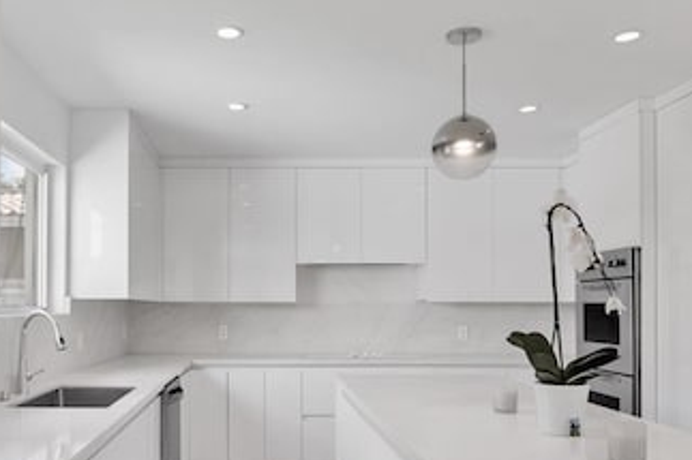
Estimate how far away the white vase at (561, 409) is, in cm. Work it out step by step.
Opposite edges: (535, 402), (587, 402)
True size ≈ 13.9 cm
Size in the image = 587 - 535 = 52 px
Focal length ≈ 620 px
Distance from the camera = focal length × true size / size in the image = 620 × 13.9 / 52 = 165.7 cm
